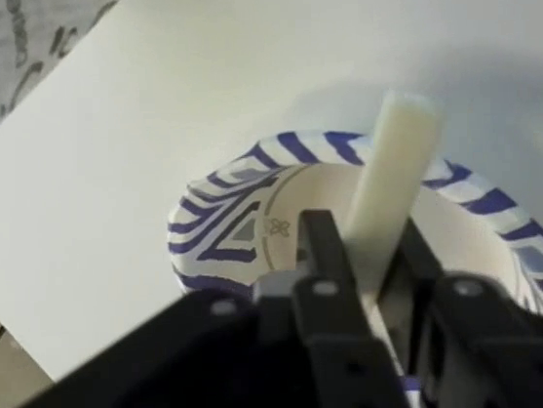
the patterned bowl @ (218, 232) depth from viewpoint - 11in
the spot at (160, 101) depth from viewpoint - 11in
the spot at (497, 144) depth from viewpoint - 9in
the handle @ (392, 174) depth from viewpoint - 6in
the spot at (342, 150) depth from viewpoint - 9in
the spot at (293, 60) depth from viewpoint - 10in
